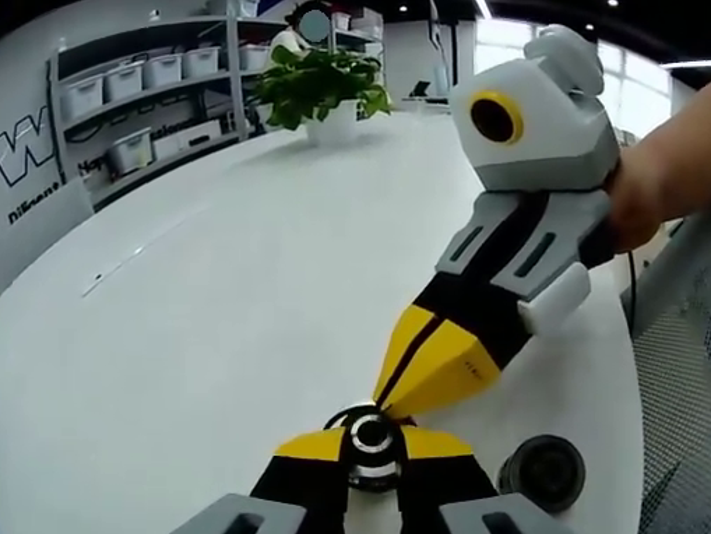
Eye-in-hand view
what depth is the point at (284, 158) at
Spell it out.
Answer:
Sixty-eight centimetres.
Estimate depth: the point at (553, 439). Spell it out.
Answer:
Ten centimetres.
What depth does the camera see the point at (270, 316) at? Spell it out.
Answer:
Twenty-one centimetres.
